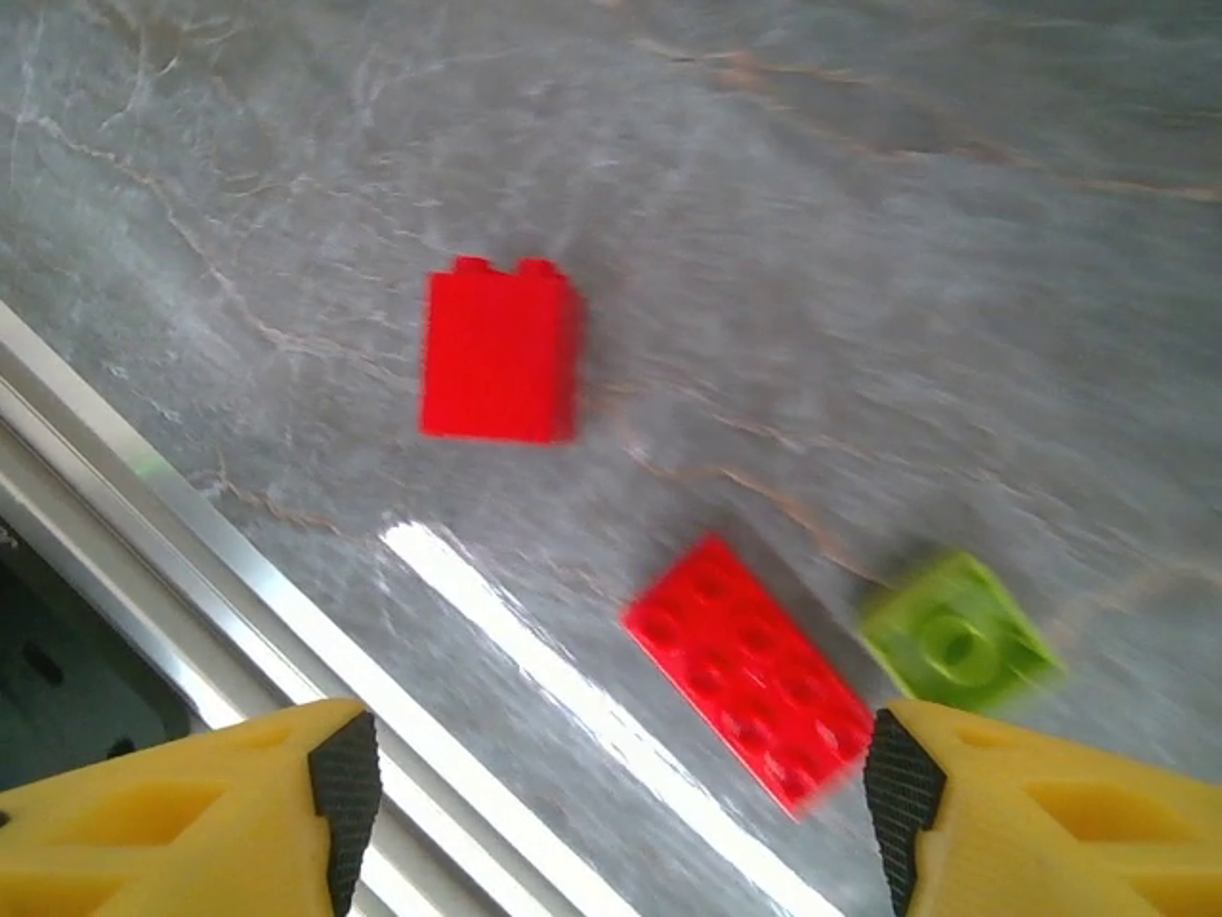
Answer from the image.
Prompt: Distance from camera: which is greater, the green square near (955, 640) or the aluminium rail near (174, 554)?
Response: aluminium rail

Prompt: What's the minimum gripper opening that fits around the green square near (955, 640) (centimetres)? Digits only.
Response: 3.1

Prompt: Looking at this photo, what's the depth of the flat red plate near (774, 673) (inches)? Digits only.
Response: 7.0

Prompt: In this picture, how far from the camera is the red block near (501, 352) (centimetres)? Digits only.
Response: 17.0

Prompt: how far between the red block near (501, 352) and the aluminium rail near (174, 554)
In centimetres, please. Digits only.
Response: 12.6

